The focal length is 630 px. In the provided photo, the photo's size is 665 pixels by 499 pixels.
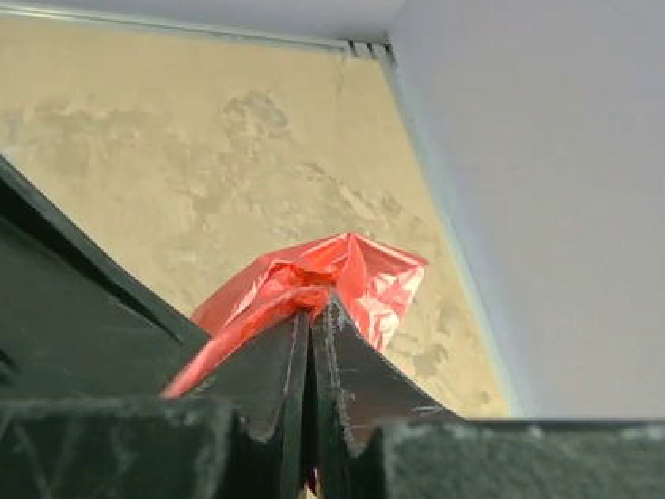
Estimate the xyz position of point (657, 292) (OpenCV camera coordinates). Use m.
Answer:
(0.285, 0.037, 0.552)

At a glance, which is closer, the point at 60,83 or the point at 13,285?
the point at 13,285

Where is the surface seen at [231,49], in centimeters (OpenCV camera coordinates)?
(-11.7, -23.1, 71.0)

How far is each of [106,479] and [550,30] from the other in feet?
2.25

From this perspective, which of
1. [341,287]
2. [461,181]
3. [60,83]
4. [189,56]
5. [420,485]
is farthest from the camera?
[461,181]

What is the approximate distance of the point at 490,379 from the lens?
66.3 cm

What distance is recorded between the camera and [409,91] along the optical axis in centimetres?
81.5

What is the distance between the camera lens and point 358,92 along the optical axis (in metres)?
0.77

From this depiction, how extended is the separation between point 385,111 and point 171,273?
0.36 meters

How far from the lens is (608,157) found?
1.922 ft

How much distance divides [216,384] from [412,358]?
1.838 feet

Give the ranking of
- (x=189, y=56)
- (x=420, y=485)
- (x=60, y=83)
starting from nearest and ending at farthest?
(x=420, y=485) → (x=60, y=83) → (x=189, y=56)

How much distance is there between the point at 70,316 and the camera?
0.10 m

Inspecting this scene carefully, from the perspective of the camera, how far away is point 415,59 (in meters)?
0.81

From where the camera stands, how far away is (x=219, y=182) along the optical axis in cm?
62.0

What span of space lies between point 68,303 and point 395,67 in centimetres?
78.9

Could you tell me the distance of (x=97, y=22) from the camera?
647 millimetres

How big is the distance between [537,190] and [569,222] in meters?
0.05

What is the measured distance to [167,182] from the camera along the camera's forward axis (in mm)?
593

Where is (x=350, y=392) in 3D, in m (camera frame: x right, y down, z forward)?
(0.002, 0.019, 0.084)

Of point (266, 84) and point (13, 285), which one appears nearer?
point (13, 285)

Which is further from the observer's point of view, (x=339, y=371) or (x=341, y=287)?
(x=341, y=287)

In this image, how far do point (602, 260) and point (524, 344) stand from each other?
134mm
